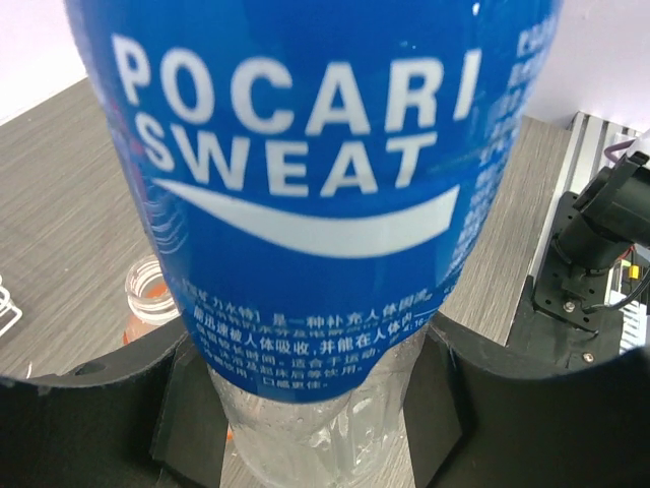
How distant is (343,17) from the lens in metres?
0.039

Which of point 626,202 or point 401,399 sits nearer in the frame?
point 401,399

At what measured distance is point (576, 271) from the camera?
1.461 feet

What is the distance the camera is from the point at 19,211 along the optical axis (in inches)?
18.17

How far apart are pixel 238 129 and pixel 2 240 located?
1.716ft

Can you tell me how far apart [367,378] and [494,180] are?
0.161 ft

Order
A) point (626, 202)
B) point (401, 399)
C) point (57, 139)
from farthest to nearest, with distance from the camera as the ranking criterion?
point (57, 139)
point (626, 202)
point (401, 399)

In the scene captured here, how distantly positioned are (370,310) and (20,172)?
1.946 feet

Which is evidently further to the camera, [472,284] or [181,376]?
[472,284]

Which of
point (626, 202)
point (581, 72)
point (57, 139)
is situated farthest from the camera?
point (581, 72)

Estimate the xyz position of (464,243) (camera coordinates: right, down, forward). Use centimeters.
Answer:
(2.4, 0.0, 7.0)

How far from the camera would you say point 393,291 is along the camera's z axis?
65 millimetres

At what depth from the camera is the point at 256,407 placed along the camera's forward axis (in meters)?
0.090

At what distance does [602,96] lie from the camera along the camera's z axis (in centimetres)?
62.2

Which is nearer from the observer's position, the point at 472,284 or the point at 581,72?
the point at 472,284

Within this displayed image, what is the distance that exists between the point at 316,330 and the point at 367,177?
0.029m

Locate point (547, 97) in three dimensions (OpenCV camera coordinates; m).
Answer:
(0.370, -0.248, 0.658)

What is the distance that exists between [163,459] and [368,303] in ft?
0.165

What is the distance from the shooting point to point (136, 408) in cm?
6.6

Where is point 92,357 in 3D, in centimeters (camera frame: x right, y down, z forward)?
(-21.7, 10.3, 36.8)

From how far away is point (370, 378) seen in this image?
0.287 feet

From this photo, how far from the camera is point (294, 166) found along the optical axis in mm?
48

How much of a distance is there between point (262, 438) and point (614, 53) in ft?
2.369
